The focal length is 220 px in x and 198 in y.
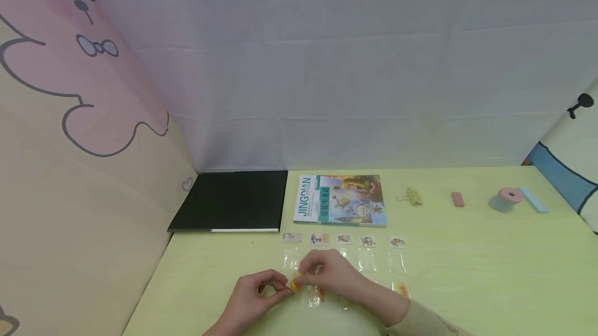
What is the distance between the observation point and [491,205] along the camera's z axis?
0.547m

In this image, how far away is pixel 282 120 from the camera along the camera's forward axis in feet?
1.860

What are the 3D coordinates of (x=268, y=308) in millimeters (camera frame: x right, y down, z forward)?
(-56, 272, 388)

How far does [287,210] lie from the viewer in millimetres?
610

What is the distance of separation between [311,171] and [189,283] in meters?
0.443

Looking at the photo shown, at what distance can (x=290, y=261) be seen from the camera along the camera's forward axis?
0.516 meters

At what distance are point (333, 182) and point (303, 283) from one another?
31.3cm

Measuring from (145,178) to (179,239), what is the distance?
199mm

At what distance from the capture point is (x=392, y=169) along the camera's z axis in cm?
64.0

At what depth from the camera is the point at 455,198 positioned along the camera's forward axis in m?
0.571

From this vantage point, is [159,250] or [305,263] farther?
[159,250]

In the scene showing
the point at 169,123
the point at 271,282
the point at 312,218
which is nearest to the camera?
the point at 271,282

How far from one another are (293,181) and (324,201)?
0.409 feet

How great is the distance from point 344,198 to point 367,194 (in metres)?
0.065

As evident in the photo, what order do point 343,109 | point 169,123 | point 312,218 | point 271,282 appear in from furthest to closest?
point 169,123 → point 312,218 → point 343,109 → point 271,282

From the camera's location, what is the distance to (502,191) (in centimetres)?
52.1

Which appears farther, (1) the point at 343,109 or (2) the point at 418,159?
(2) the point at 418,159

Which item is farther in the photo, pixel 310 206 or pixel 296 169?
pixel 296 169

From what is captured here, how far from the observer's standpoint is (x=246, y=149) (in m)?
0.654

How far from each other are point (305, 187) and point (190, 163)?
38.3 cm

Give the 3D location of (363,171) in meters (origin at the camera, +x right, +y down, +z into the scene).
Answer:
(0.185, 0.011, 0.652)

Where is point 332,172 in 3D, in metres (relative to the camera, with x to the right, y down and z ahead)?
(0.098, 0.016, 0.674)

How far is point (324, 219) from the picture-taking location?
0.573 meters
